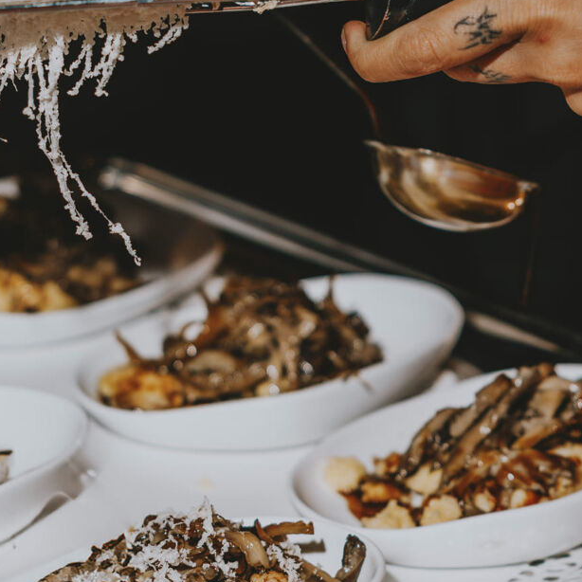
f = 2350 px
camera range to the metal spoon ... 899 mm
